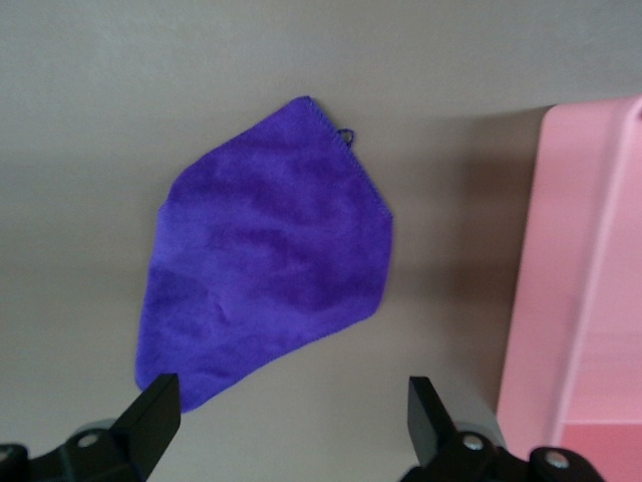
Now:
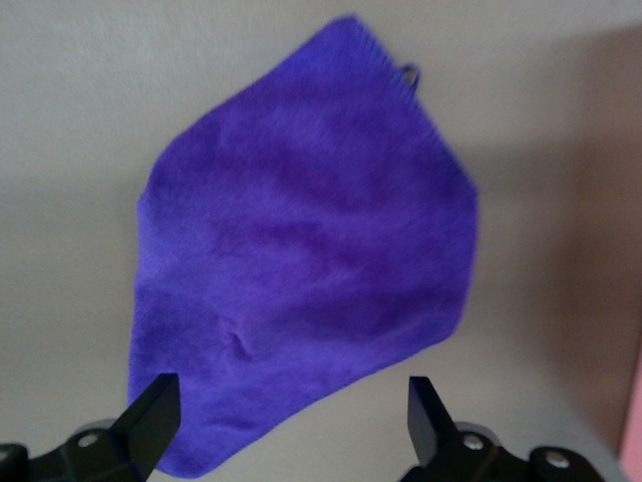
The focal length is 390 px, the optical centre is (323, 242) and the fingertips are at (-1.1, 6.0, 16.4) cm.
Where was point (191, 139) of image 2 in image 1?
[197, 170]
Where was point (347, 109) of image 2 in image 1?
[303, 157]
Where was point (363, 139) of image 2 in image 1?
[313, 176]
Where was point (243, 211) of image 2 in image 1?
[229, 220]
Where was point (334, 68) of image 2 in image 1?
[295, 129]
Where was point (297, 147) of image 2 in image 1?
[268, 179]
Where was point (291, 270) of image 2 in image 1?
[260, 262]
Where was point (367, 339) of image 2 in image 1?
[312, 314]
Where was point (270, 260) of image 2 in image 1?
[246, 254]
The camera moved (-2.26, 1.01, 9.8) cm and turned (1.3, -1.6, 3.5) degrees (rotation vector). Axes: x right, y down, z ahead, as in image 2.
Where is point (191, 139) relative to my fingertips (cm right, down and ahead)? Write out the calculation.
Same point in image 1: (197, 170)
Lens distortion: small
Without the rotation = (197, 170) rotated by (-1.3, 1.6, -3.5) degrees = (206, 187)
Shift in y = 187 - 139 = 48 px
Pixels from centre = 187 - 242 = -55 px
Depth = (focal length × move down - pixels from centre × move ahead) / shift = (390 × 1.01 - (-55) × 9.8) / 48 = (393.9 - (-539)) / 48 = 932.9 / 48 = 19.4 cm
Right of the camera = (x - centre x) × depth / focal length = (191 - 323) × 19.4 / 390 = -6.6 cm
Down from the camera = (y - centre y) × depth / focal length = (139 - 242) × 19.4 / 390 = -5.1 cm
Offset = (right, down, depth) - fingertips = (-6.6, -5.1, 19.4) - (-1.1, 6.0, 16.4) = (-5.5, -11.1, 3.0) cm
Would the fingertips close on that exact spot? no
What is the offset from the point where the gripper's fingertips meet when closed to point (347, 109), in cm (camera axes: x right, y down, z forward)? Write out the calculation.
Same point in image 1: (303, 157)
Lens distortion: small
Without the rotation = (303, 157) rotated by (-1.3, 1.6, -3.5) degrees = (309, 167)
Shift in y = 167 - 109 = 58 px
Pixels from centre = 167 - 242 = -75 px
Depth = (focal length × move down - pixels from centre × move ahead) / shift = (390 × 1.01 - (-75) × 9.8) / 58 = (393.9 - (-735)) / 58 = 1128.9 / 58 = 19.5 cm
Right of the camera = (x - centre x) × depth / focal length = (347 - 323) × 19.5 / 390 = 1.2 cm
Down from the camera = (y - centre y) × depth / focal length = (109 - 242) × 19.5 / 390 = -6.7 cm
Offset = (right, down, depth) - fingertips = (1.2, -6.7, 19.5) - (-1.1, 6.0, 16.4) = (2.3, -12.7, 3.1) cm
Would the fingertips close on that exact spot? no
